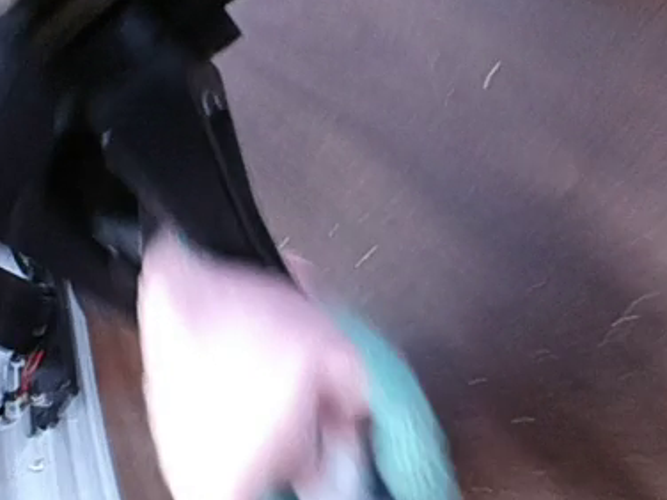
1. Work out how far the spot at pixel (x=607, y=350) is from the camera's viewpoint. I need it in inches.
About 6.6 inches.
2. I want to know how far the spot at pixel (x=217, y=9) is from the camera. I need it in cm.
About 13.7 centimeters.
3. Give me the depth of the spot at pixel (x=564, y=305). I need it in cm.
About 18.3 centimeters.
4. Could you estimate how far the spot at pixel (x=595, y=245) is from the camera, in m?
About 0.184 meters.
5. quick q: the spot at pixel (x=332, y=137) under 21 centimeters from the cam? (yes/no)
No.
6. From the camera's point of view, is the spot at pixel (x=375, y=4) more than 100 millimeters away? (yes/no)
Yes.
